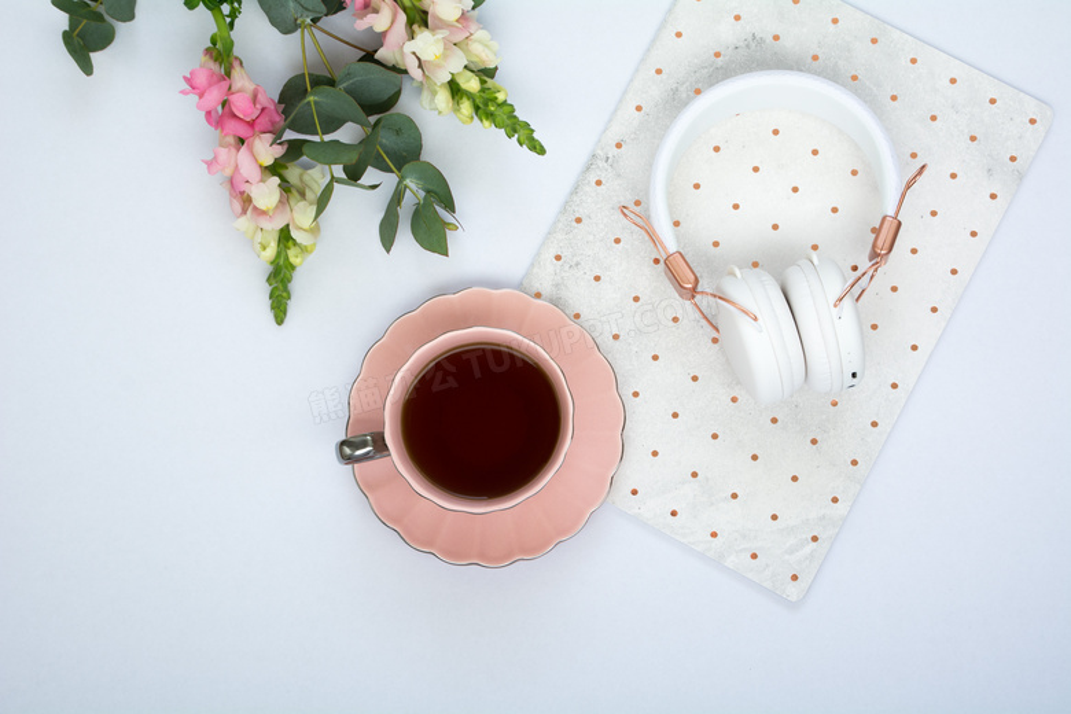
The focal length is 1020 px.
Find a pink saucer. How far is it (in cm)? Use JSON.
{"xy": [558, 492], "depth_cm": 57.1}
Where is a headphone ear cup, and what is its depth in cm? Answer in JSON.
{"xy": [825, 324], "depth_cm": 53.5}
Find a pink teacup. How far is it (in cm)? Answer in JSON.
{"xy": [473, 420], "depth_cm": 56.2}
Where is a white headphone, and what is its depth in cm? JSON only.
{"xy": [809, 286], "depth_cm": 53.8}
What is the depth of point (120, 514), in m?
0.61
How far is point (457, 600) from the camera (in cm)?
60.3
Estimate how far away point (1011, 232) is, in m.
0.59
